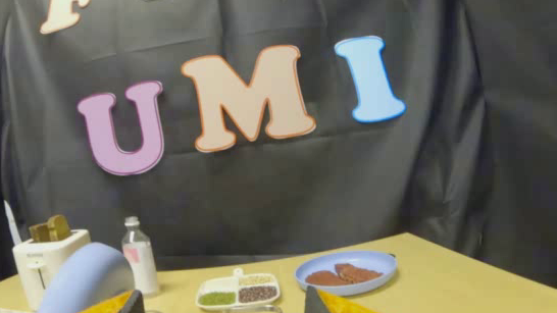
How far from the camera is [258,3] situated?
103.7 centimetres

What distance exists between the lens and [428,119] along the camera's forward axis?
0.965 m

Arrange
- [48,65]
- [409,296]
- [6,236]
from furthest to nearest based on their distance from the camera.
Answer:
[48,65] → [6,236] → [409,296]

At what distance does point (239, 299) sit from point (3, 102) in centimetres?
111.5

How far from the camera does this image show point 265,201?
1.007 meters

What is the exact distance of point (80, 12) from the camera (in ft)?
3.175

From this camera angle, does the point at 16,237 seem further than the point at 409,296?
Yes

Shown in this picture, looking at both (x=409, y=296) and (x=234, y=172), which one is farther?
(x=234, y=172)

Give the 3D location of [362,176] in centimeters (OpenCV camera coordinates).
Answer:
(25.8, 6.9, 99.3)

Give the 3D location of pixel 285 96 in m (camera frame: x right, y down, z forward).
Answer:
(0.024, -0.215, 1.027)

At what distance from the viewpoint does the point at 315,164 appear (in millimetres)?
1011

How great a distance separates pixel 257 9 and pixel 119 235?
38.53 inches

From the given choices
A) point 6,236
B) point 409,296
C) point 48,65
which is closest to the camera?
point 409,296

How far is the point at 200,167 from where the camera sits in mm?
1006

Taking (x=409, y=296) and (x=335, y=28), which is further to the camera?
(x=335, y=28)

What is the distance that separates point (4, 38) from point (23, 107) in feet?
1.265

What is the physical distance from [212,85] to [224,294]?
28.19 inches

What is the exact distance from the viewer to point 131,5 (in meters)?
0.995

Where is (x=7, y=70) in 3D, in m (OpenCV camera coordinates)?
(-0.977, -0.381, 0.891)

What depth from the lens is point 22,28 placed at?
2.978ft

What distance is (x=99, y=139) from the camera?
96.5 cm

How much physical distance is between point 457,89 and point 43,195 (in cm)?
143.7

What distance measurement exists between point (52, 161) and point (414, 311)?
110.6cm
